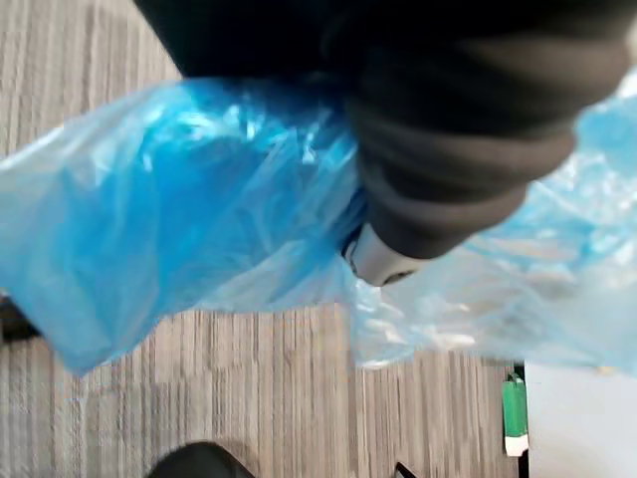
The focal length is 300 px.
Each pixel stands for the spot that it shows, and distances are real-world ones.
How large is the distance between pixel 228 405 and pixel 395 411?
22.75 inches

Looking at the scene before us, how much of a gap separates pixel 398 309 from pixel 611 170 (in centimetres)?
9.4

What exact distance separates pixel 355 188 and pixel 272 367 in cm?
68.4

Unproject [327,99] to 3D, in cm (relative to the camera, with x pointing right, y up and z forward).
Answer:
(0.0, 3.8, 7.6)

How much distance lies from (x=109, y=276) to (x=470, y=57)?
113 millimetres

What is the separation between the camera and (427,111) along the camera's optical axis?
2.01 inches

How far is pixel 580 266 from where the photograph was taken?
0.395ft

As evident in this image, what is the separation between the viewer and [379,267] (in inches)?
3.72

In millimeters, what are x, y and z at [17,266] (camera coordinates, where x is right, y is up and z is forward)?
(-97, -5, 93)

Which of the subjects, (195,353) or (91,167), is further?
(195,353)

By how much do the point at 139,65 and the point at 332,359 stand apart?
0.779m

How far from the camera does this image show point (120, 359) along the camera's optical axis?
506 mm

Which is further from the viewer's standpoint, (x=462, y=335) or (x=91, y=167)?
(x=462, y=335)

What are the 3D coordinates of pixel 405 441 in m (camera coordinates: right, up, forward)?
(0.255, -0.625, 0.978)

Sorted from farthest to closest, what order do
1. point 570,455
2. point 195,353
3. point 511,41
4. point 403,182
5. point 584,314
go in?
point 570,455, point 195,353, point 584,314, point 403,182, point 511,41

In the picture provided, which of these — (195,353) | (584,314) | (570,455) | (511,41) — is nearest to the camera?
(511,41)

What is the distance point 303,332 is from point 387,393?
1.295ft

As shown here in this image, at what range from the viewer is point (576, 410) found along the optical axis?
126.4cm

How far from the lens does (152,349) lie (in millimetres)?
535

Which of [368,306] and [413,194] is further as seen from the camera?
[368,306]

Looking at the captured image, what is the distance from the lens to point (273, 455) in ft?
2.227

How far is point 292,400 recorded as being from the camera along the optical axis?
723 millimetres

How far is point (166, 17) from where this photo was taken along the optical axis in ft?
0.207
